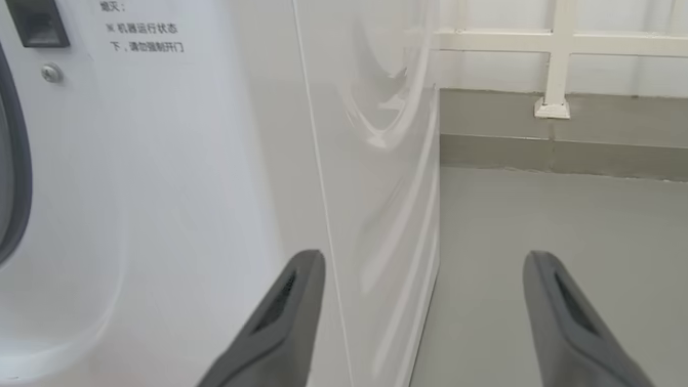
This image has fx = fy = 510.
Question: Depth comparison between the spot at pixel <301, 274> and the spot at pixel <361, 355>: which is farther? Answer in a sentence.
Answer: Comparing the spot at pixel <361, 355> and the spot at pixel <301, 274>, the more distant object is the spot at pixel <361, 355>.

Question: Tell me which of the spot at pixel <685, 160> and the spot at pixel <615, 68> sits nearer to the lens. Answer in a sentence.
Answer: Of the two, the spot at pixel <685, 160> and the spot at pixel <615, 68>, the one nearest the camera is the spot at pixel <685, 160>.

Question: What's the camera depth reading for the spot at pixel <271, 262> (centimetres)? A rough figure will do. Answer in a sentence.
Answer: The distance from the camera to the spot at pixel <271, 262> is 24 cm.

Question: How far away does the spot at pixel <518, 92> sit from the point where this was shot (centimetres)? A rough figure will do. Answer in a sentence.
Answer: The spot at pixel <518, 92> sits 119 cm from the camera.

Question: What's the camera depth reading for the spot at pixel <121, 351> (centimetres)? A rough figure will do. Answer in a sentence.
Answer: Along the camera's viewing axis, the spot at pixel <121, 351> is 31 cm out.

